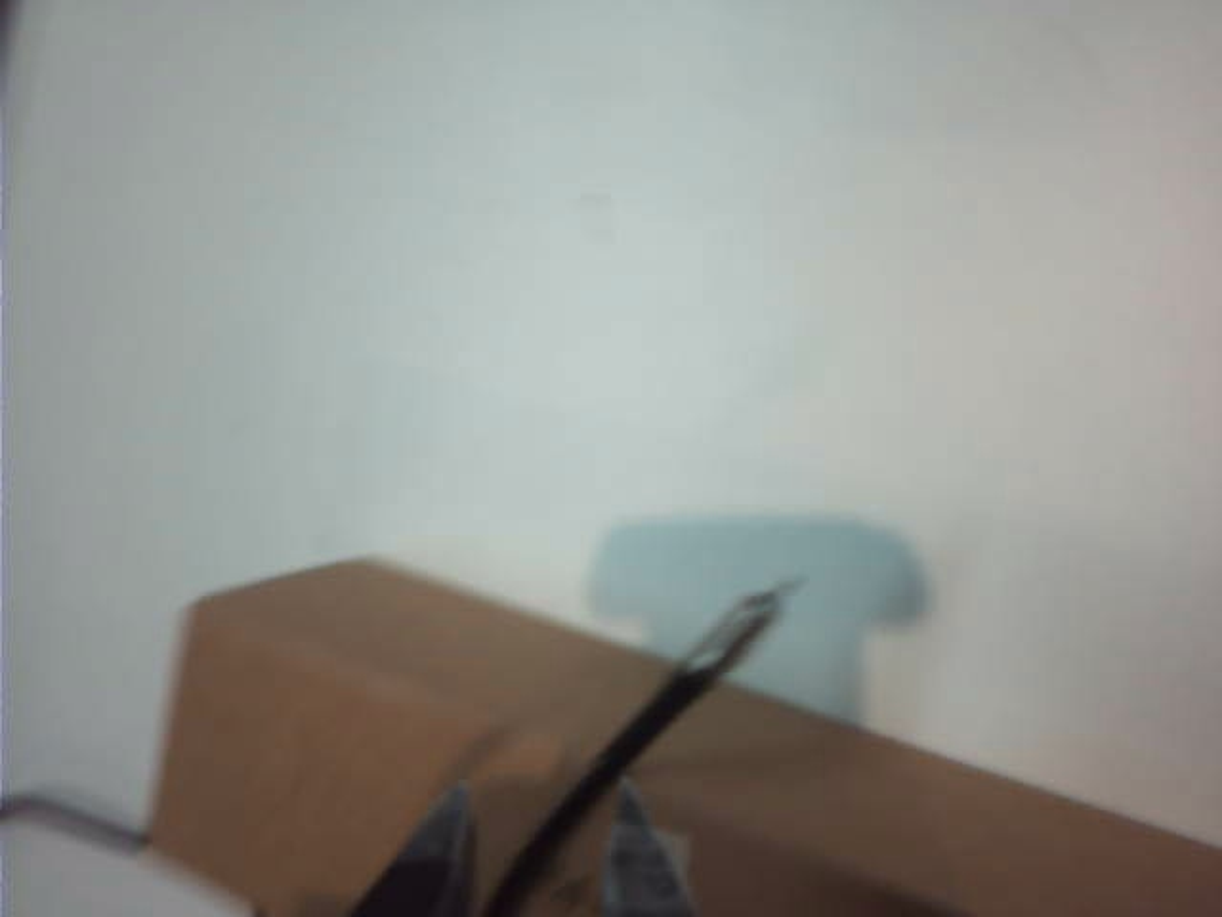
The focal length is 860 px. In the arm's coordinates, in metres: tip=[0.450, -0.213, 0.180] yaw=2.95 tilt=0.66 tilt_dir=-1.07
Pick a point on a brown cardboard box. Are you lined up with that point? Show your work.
Brown cardboard box: pixel (346, 688)
Spot straight below the gripper: (836, 608)
Gap right in the picture ~ -0.093 m
Gap up in the picture ~ -0.017 m
Picture right, in the arm's axes = (cos(yaw), sin(yaw)) = (cos(2.95), sin(2.95)) = (-0.982, 0.190)
Picture up, in the arm's axes = (-sin(yaw), cos(yaw)) = (-0.190, -0.982)
Move = gap right * picture right + gap up * picture up = -0.093 * (-0.982, 0.190) + (-0.017) * (-0.190, -0.982) = (0.095, -0.001) m
New position = tip + move = (0.450, -0.213) + (0.095, -0.001) = (0.545, -0.214) m
Distance to move = sqrt(0.095**2 + (-0.001)**2) = 0.095 m
Lined up (within 0.02 m)? 0.095 >= 0.02, so no
